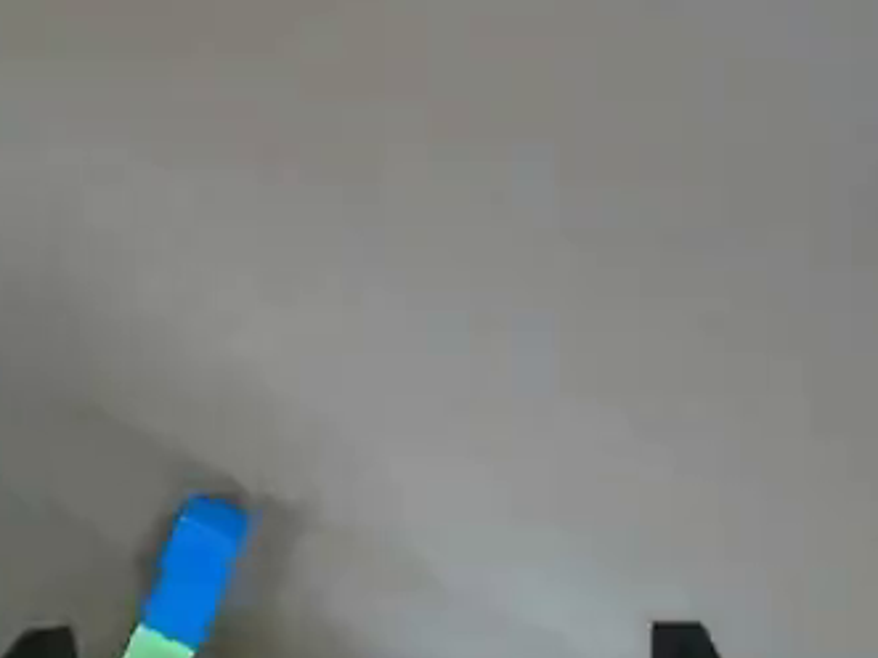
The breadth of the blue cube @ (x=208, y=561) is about 2.1 cm.
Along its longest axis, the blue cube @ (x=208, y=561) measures 4.2 cm.
